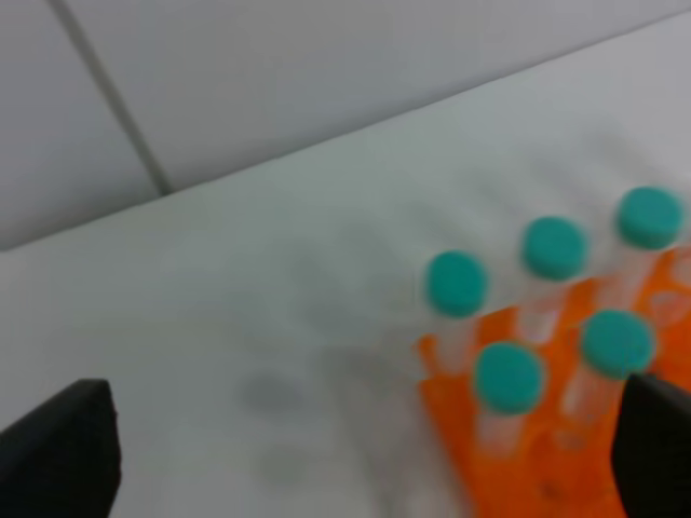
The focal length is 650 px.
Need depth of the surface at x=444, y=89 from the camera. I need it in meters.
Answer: 0.439 m
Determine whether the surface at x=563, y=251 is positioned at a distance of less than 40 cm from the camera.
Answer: yes
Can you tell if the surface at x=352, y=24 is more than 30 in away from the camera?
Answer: no
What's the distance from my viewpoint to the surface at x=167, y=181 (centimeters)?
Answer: 40.4 cm
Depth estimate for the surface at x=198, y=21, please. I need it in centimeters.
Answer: 32.7 cm
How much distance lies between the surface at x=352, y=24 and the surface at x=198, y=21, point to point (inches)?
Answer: 3.4 in
